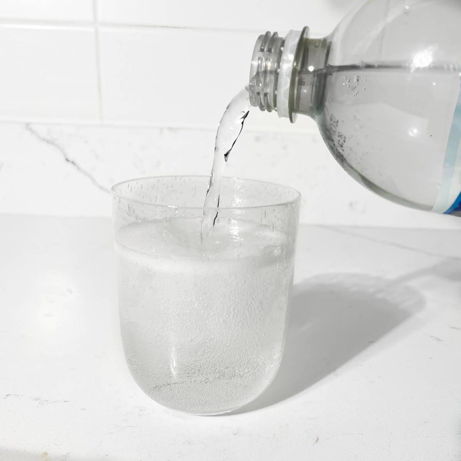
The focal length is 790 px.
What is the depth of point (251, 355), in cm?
30.8
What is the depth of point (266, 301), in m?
0.305
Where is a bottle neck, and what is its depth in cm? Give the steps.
Position in the image: (289, 73)
Endpoints: (279, 115), (304, 27)
Apparent size = √((304 - 279)² + (115 - 27)²) = 91 px
Real size ≈ 3.9 cm
Distance from the camera = focal length × real size / apparent size = 790 × 3.9 / 91 = 33.9 cm
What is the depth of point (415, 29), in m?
0.329
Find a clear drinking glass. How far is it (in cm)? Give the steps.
Position in the image: (204, 286)
Endpoints: (204, 178), (204, 414)
Apparent size = 414 - 178 = 236 px
Real size ≈ 9.1 cm
Distance from the camera = focal length × real size / apparent size = 790 × 9.1 / 236 = 30.5 cm
